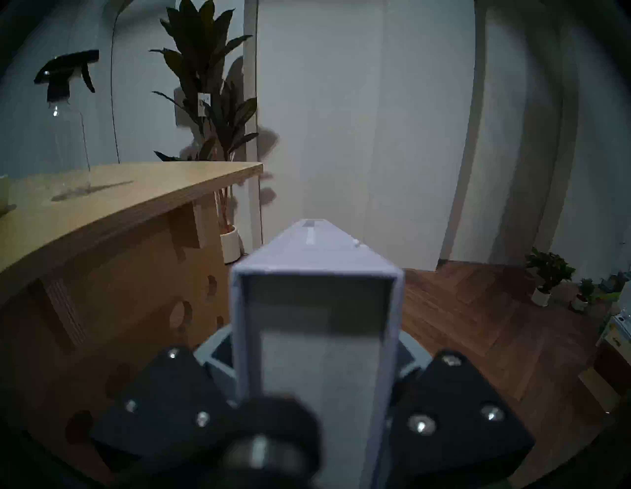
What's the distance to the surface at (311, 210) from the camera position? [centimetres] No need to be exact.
176
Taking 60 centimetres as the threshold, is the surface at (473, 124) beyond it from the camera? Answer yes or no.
yes
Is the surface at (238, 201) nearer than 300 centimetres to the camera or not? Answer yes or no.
yes
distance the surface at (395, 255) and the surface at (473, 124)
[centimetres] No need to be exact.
98
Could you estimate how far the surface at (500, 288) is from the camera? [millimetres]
1382
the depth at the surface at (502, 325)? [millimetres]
1081
